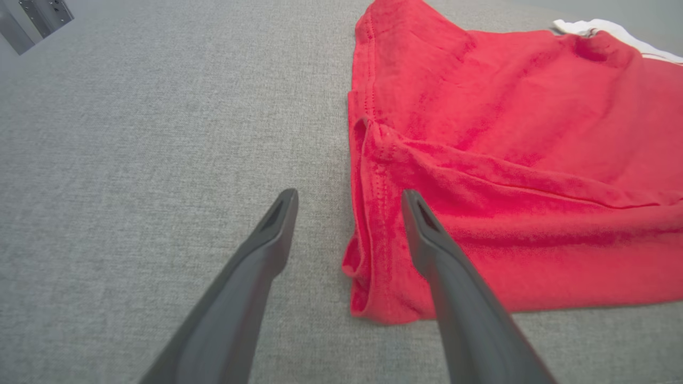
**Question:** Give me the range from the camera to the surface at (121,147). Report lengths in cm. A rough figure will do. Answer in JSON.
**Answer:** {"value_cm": 14}

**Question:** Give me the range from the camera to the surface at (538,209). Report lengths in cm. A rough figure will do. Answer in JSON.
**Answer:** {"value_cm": 13}

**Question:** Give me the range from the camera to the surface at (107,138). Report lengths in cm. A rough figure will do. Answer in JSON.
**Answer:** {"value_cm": 14}

